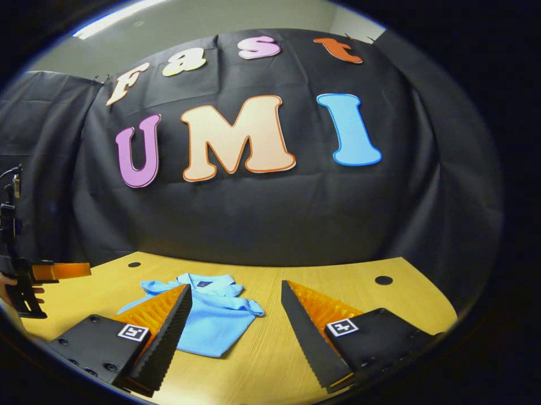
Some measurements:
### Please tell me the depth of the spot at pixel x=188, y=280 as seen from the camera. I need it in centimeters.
It's roughly 42.3 centimeters from the lens.

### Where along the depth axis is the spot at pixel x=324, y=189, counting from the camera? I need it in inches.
That's 19.7 inches.

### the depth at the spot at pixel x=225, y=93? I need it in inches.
The spot at pixel x=225, y=93 sits about 20.2 inches away.

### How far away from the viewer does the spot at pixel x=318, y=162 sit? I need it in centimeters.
Depth: 49.5 centimeters.

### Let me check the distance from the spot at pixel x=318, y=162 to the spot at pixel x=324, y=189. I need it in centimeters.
My estimate is 8.8 centimeters.

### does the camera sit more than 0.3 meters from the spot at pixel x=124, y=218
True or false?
True

